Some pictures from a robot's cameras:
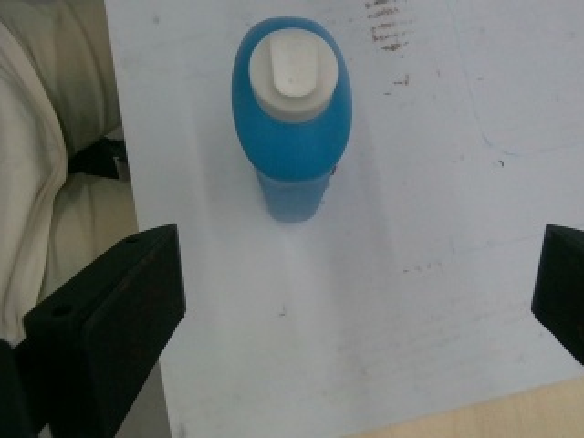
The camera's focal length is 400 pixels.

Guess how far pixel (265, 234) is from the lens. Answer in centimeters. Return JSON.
{"answer_cm": 31.9}
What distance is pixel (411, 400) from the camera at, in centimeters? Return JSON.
{"answer_cm": 30.3}
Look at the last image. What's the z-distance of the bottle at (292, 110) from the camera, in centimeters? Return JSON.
{"answer_cm": 14.5}
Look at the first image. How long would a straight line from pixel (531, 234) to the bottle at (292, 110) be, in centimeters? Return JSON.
{"answer_cm": 26.9}
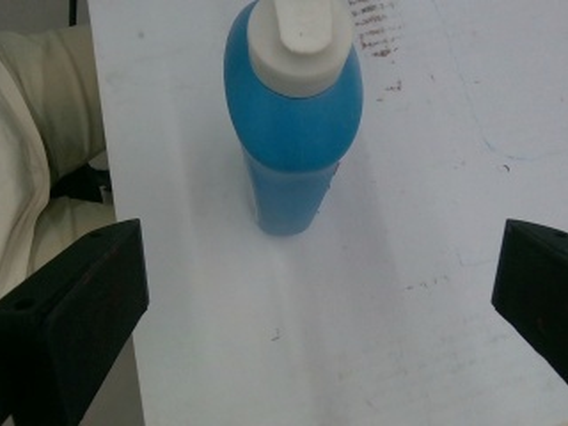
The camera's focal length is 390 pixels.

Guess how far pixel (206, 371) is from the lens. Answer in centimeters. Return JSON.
{"answer_cm": 26.2}
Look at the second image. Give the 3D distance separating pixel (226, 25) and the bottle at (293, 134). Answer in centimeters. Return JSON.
{"answer_cm": 23.3}
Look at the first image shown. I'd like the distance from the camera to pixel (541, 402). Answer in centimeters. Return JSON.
{"answer_cm": 30.5}
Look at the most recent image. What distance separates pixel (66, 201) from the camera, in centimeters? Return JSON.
{"answer_cm": 44.9}
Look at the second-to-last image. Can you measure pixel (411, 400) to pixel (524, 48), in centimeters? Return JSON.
{"answer_cm": 31.5}
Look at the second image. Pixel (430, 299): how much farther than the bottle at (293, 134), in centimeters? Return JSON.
{"answer_cm": 14.1}
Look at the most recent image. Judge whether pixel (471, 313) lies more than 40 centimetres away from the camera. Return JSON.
{"answer": false}
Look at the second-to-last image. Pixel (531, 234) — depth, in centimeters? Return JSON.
{"answer_cm": 31.7}
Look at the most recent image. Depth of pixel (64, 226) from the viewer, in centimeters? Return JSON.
{"answer_cm": 40.7}
